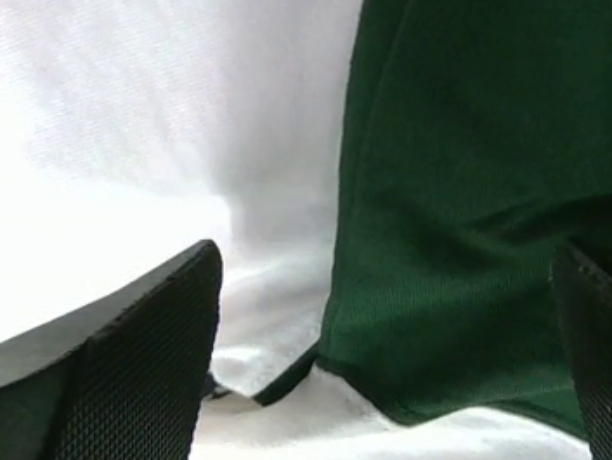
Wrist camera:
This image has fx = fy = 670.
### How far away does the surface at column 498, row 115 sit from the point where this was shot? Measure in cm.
11.7

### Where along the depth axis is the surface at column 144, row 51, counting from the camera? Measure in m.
0.136

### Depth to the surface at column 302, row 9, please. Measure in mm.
126

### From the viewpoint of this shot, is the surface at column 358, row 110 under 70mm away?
No.

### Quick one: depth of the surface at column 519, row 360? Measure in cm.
15.2

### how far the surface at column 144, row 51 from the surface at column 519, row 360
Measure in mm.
105

